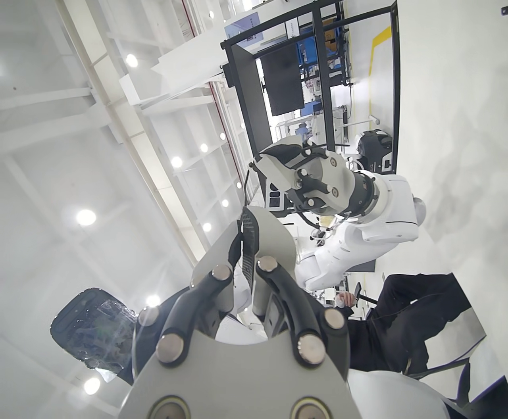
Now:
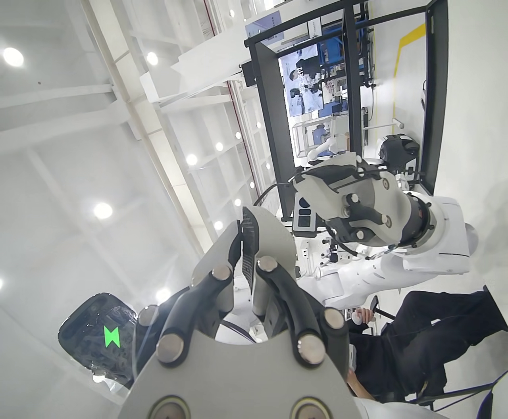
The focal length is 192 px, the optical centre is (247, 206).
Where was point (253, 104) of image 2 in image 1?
[236, 105]
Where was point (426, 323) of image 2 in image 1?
[406, 304]
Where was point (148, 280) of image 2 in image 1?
[137, 285]
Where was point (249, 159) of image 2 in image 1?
[235, 160]
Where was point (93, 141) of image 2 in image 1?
[73, 146]
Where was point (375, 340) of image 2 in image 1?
[361, 325]
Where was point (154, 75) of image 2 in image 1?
[134, 78]
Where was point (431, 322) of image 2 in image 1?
[411, 302]
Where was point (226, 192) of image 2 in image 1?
[213, 193]
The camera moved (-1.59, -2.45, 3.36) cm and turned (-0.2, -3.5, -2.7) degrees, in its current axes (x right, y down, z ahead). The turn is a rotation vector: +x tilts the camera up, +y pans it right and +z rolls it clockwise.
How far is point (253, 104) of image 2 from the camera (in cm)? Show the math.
Same point in image 1: (236, 105)
Lens distortion: small
Corrected for the turn = (236, 105) rotated by (0.2, 3.5, 2.7) degrees = (253, 104)
Disparity in x = 253 - 253 = 0 px, too small to triangulate
Depth by eye: about 450.5 cm
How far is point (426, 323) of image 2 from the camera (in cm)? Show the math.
Same point in image 1: (406, 304)
Lens distortion: too large to triangulate
Depth by eye: about 80.0 cm
